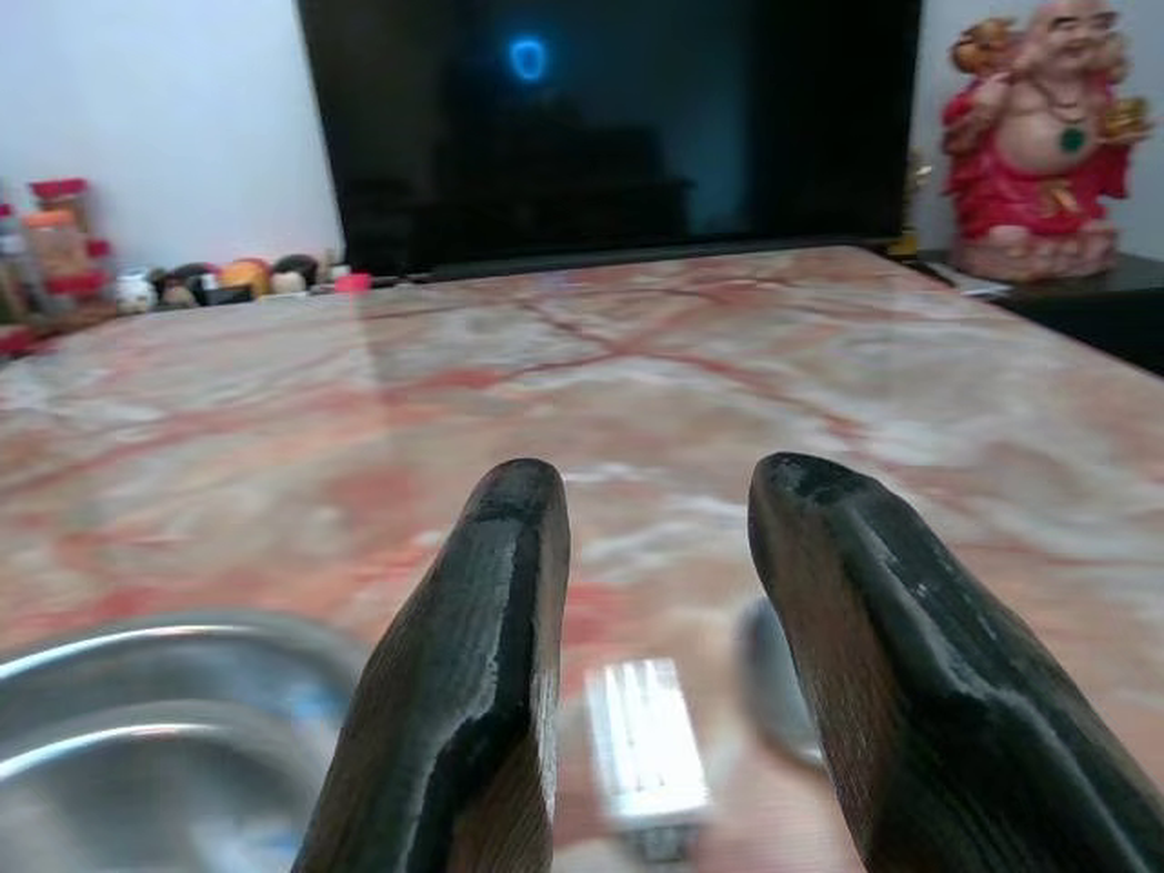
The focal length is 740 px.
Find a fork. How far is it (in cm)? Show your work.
Position in the image: (637, 759)
Edge pixels: (595, 772), (698, 752)
Size in pixels = √((698 − 595)² + (772 − 752)²) = 105 px
Real size ≈ 2.7 cm
Depth = focal length × real size / size in pixels = 740 × 2.7 / 105 = 19.0 cm
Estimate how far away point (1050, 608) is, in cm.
22.7
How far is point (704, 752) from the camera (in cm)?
18.7
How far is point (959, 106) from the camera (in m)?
1.121
